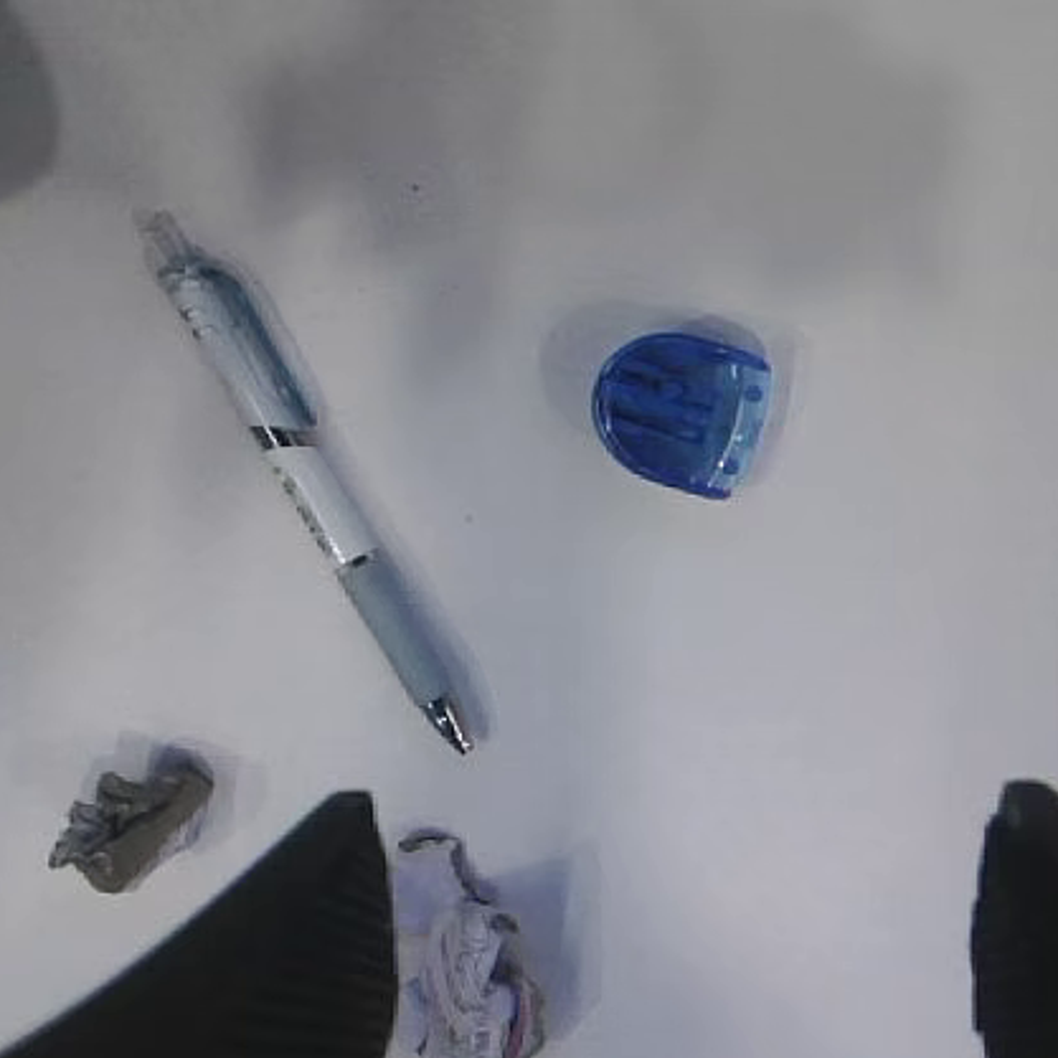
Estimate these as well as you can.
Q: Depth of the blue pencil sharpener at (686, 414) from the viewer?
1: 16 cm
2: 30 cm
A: 2
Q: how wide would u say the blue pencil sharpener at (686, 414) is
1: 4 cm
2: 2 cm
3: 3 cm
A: 1
